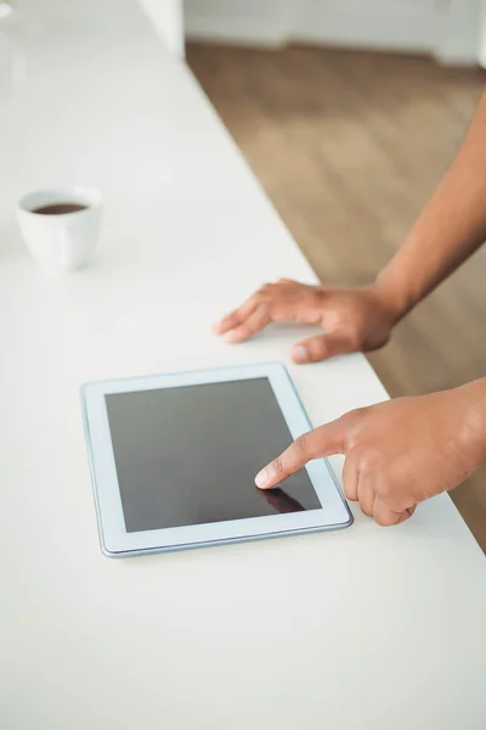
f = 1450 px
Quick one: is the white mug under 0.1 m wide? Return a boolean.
true
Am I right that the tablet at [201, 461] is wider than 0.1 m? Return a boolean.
true
